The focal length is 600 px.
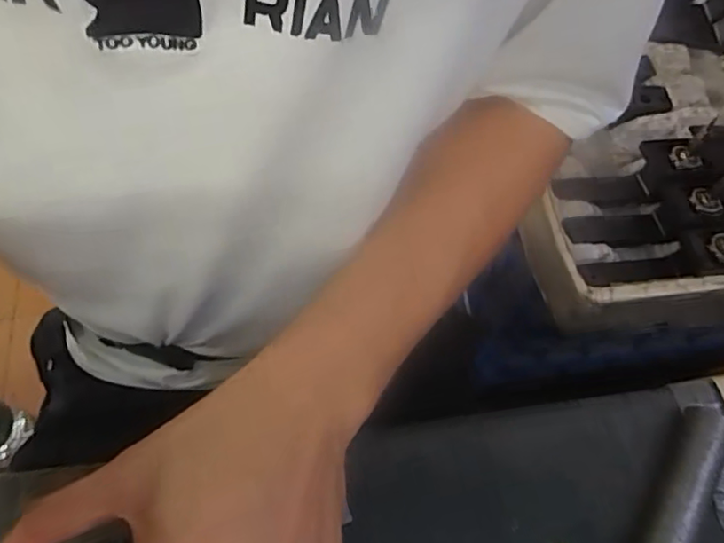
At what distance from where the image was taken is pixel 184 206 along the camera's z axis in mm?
285

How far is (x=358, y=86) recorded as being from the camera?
0.24 meters

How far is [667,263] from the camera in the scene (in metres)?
0.57

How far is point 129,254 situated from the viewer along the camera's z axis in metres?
0.32

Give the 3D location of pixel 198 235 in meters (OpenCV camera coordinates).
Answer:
(-0.083, -0.019, 0.302)

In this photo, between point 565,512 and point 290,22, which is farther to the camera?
point 565,512

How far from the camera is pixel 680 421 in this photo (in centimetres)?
34.4

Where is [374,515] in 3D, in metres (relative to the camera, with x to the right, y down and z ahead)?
(0.007, 0.126, 0.319)

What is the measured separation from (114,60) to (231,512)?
0.17 meters

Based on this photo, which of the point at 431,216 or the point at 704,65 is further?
the point at 704,65

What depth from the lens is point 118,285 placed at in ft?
1.11

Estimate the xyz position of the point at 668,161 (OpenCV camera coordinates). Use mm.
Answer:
(300, -110, 572)

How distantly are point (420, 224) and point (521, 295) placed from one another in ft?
1.73

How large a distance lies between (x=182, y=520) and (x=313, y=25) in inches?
7.29

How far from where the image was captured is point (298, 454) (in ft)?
0.84

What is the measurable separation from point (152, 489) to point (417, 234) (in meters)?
0.17

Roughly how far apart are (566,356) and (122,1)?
802 millimetres

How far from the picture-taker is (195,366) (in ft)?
1.52

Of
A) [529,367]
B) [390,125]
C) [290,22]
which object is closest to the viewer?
[290,22]

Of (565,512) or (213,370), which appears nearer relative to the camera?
(565,512)

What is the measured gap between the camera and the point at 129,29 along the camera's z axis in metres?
0.21

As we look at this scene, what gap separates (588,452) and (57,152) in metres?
0.31

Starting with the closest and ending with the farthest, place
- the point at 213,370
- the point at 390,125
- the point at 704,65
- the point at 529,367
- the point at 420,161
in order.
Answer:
1. the point at 390,125
2. the point at 420,161
3. the point at 213,370
4. the point at 704,65
5. the point at 529,367
